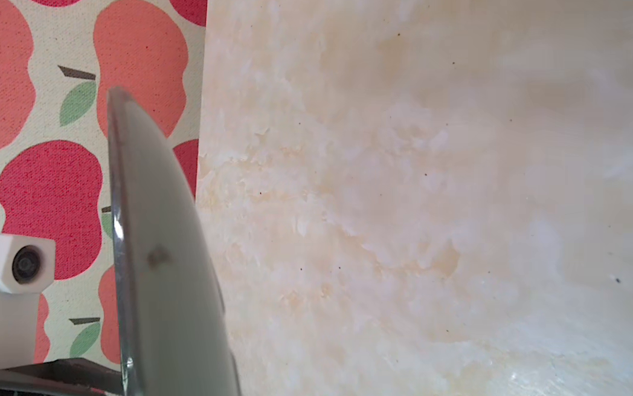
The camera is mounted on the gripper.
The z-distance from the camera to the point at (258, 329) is 43.2 centimetres.
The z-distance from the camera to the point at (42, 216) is 47.7 centimetres.
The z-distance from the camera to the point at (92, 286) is 54.7 centimetres.
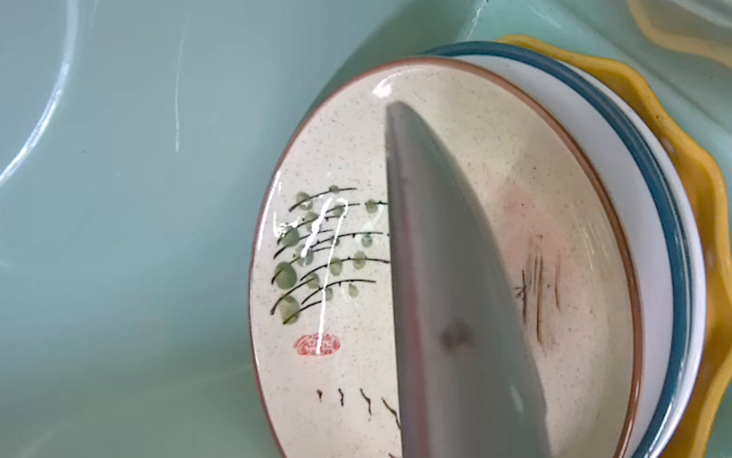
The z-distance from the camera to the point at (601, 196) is 15.6 centimetres.
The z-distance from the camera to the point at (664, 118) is 17.6 centimetres.
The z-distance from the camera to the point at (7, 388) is 24.1 centimetres.
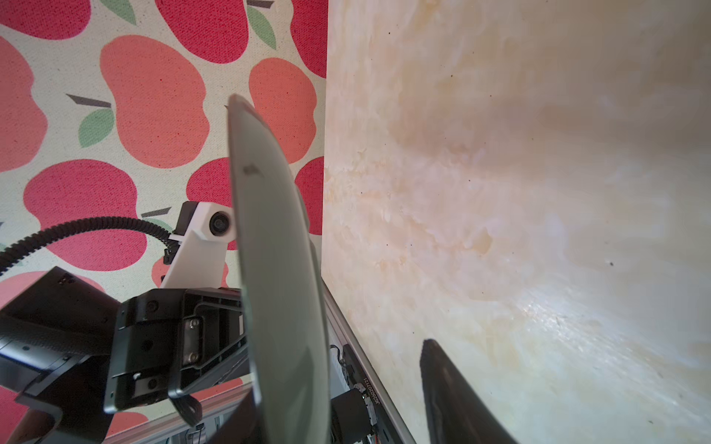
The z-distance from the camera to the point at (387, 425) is 36.7 centimetres.
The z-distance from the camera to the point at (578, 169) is 14.2 centimetres.
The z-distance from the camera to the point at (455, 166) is 21.9 centimetres.
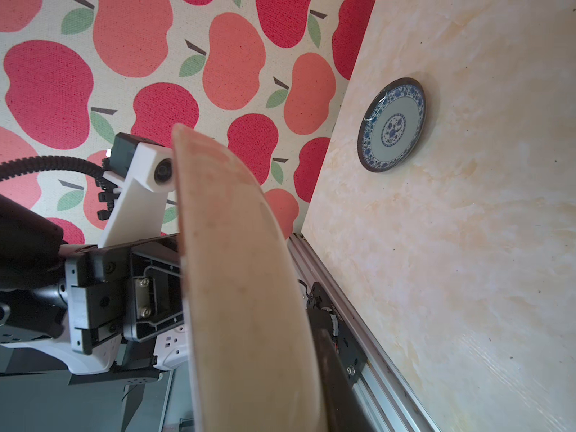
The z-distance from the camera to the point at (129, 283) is 18.2 centimetres.
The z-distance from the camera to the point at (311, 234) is 63.8 centimetres.
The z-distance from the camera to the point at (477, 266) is 27.3 centimetres.
